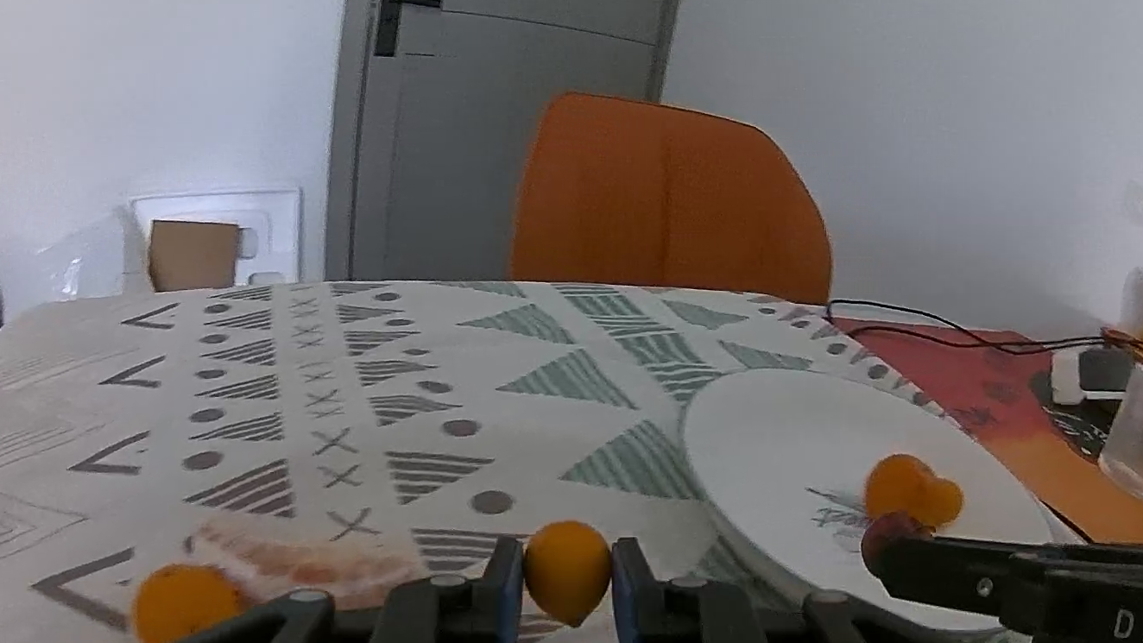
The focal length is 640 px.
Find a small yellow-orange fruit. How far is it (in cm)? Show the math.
Pixel: (567, 572)
Opposite edges: (568, 520), (568, 625)
Apparent size = 625 − 520 = 105 px
Physical size ≈ 2.4 cm
Depth = focal length × physical size ÷ apparent size = 640 × 2.4 ÷ 105 = 14.6 cm
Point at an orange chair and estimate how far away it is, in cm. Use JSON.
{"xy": [669, 197], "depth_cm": 81.4}
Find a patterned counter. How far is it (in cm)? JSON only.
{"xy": [406, 378], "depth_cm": 34.7}
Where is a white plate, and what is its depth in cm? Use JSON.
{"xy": [768, 430], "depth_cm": 33.5}
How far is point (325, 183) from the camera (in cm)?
146.5
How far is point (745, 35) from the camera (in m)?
1.295
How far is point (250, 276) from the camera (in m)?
1.474
